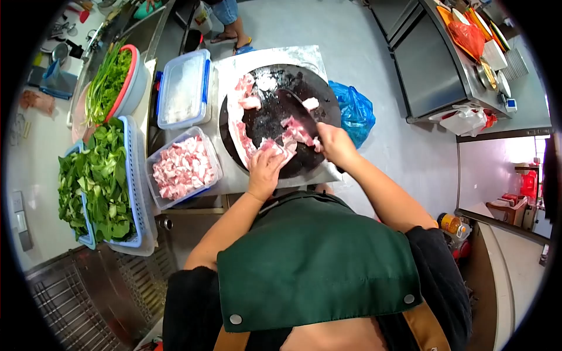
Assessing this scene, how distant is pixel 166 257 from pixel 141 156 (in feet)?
4.138

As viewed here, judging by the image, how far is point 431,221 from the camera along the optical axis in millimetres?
249

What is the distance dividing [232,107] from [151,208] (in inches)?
17.00

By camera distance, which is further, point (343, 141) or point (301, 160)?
point (301, 160)

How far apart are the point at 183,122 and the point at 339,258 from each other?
516 mm

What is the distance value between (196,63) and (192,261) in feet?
1.782

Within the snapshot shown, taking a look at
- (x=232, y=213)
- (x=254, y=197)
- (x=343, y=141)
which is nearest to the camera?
(x=343, y=141)

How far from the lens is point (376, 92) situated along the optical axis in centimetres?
118.2

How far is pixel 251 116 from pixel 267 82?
0.378 feet

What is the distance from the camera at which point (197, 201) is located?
1.266 m

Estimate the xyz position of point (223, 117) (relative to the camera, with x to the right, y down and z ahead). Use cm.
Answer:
(-17.5, -17.8, 48.2)

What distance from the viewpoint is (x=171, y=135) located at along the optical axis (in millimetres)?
533

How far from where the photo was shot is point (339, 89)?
1.108 m

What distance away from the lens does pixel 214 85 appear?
52.6cm

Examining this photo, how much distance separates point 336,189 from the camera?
119.6cm

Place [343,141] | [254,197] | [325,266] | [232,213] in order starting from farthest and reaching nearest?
[254,197] > [232,213] > [343,141] > [325,266]

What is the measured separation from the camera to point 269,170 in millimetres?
423

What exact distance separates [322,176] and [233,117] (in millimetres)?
307

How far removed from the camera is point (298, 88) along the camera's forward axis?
18.46 inches

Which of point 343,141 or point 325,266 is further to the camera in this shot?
point 343,141

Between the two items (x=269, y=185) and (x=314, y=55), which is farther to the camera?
(x=314, y=55)

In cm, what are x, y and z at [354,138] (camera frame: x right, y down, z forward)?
(44.0, -25.0, 103.0)

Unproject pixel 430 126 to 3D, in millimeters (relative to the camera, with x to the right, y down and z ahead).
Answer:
(1221, -430, 1075)
